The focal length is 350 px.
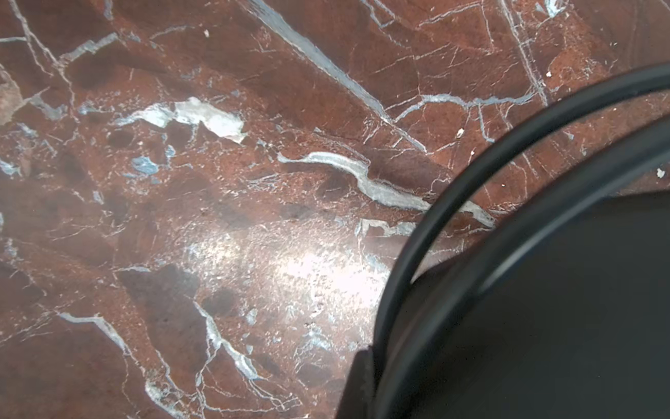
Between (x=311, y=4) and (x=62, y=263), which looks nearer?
(x=311, y=4)

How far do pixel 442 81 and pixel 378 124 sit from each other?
40mm

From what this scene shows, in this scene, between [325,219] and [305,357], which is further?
[305,357]

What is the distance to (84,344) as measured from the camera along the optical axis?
0.205 m

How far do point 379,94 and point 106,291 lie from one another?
0.166 m

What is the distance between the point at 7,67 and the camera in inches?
6.50

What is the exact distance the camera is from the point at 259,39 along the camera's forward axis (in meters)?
0.163

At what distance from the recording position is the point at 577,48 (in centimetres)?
16.7

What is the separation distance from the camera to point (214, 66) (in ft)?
0.547

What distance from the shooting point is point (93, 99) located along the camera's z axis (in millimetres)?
170

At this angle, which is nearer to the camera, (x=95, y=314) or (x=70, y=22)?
(x=70, y=22)

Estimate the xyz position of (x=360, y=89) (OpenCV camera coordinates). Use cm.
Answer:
(1.4, -5.7, 17.1)

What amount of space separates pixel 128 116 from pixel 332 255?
11.6 cm

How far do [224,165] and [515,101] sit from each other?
0.516 feet

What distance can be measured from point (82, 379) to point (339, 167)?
170mm

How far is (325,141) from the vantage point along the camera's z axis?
17.8 centimetres

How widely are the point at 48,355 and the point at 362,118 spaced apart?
7.67 inches

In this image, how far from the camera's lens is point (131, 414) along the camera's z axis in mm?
219

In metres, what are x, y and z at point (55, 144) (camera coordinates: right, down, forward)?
(-0.125, -0.029, 0.175)

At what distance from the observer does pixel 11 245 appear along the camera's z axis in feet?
0.618

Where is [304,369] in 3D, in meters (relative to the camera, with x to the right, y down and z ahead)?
(-0.016, 0.086, 0.217)
